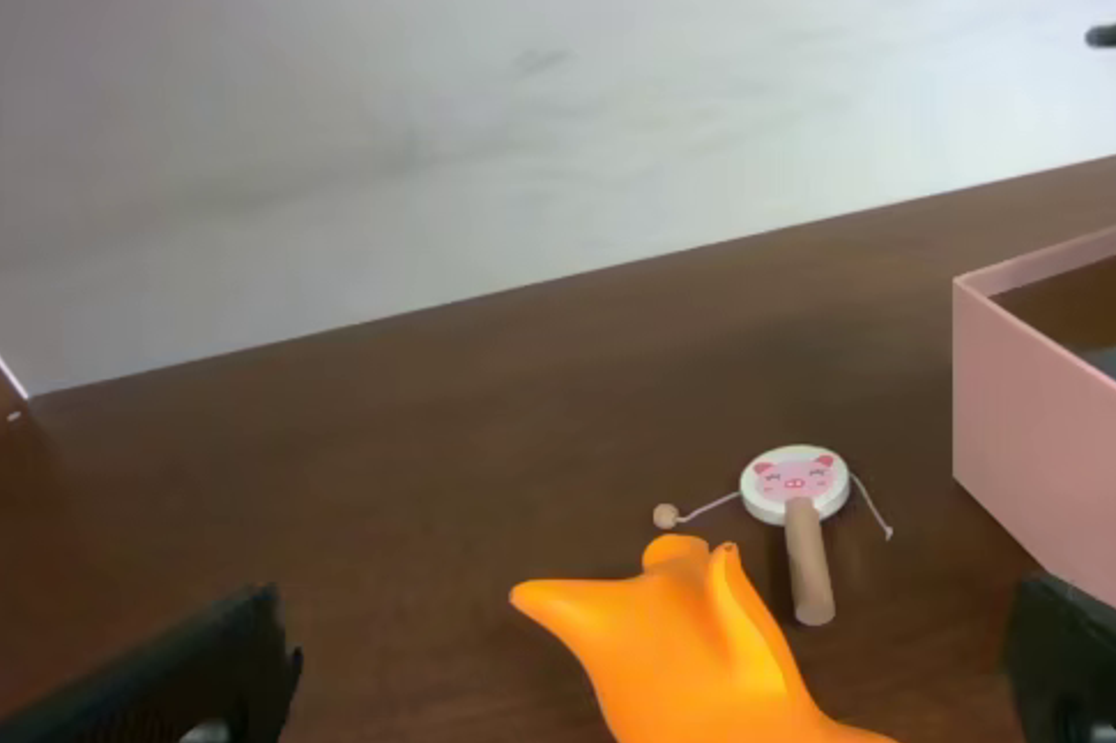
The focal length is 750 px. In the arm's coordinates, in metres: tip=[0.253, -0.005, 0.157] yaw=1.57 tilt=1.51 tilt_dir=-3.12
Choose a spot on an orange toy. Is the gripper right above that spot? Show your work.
Orange toy: pixel (670, 636)
Spot straight below the gripper: below the picture
Error right in the picture: about -0.017 m
Error up in the picture: about 0.086 m
Picture right, in the arm's axes = (cos(yaw), sin(yaw)) = (cos(1.57), sin(1.57)) = (0.001, 1.000)
Picture up, in the arm's axes = (-sin(yaw), cos(yaw)) = (-1.000, 0.001)
Move = error right * picture right + error up * picture up = -0.017 * (0.001, 1.000) + 0.086 * (-1.000, 0.001) = (-0.086, -0.017) m
Target = tip + move = (0.253, -0.005) + (-0.086, -0.017) = (0.167, -0.022) m
Distance to move = sqrt((-0.086)^2 + (-0.017)^2) = 0.088 m
Lined up (within 0.02 m)? 0.088 >= 0.02, so no
